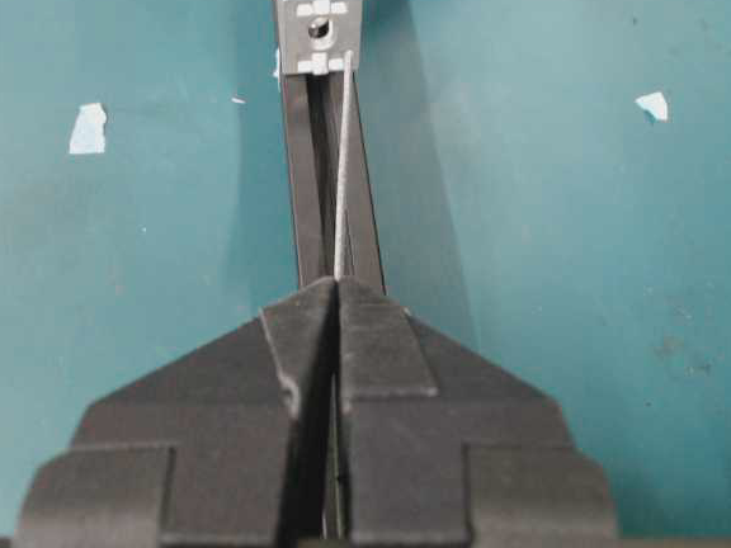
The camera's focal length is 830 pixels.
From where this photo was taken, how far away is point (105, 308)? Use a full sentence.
Point (105, 308) appears at a camera distance of 23 cm.
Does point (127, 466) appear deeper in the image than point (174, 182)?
no
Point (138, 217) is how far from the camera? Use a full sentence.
From the viewpoint of this photo, point (138, 217) is 24 cm away.
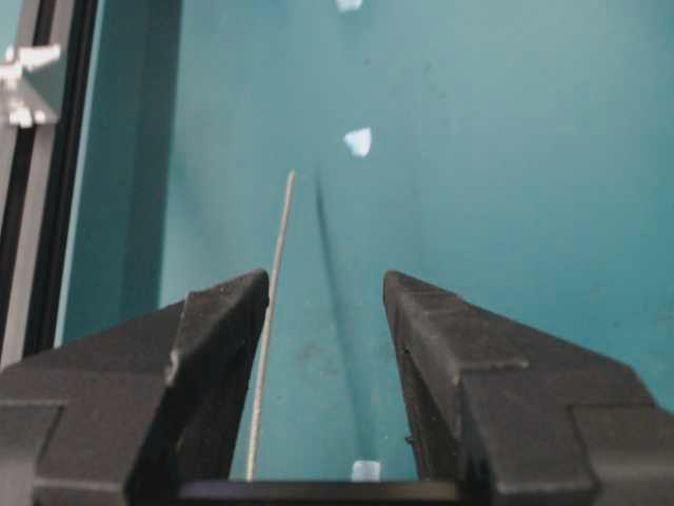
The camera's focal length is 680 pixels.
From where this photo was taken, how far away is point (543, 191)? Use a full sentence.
Point (543, 191) appears at a camera distance of 25 cm.
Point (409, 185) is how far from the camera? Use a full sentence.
From the viewpoint of this photo, point (409, 185) is 26 cm away.
